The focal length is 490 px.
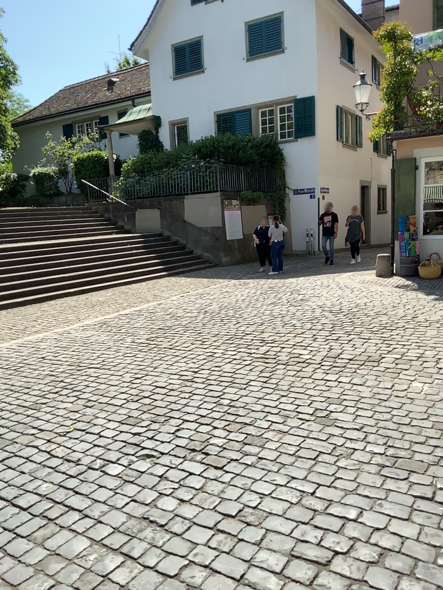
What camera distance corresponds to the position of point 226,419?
3.77 metres

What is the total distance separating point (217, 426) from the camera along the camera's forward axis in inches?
144

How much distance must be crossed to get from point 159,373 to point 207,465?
1.88 metres

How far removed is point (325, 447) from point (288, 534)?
3.01 ft

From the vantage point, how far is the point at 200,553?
2346 mm

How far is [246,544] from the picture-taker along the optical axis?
7.82ft

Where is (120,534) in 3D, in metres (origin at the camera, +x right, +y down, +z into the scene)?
(-0.53, 1.26, 2.55)

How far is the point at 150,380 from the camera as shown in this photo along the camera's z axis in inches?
187

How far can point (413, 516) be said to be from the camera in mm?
2477

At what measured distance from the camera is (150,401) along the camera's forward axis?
422cm

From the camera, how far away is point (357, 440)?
10.9 ft

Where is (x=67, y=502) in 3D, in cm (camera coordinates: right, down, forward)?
(-91, 123, 287)

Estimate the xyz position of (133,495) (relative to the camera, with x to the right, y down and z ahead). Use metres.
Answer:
(-0.52, 1.19, 2.87)

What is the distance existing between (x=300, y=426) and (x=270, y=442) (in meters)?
0.31

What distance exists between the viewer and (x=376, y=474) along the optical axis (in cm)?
288
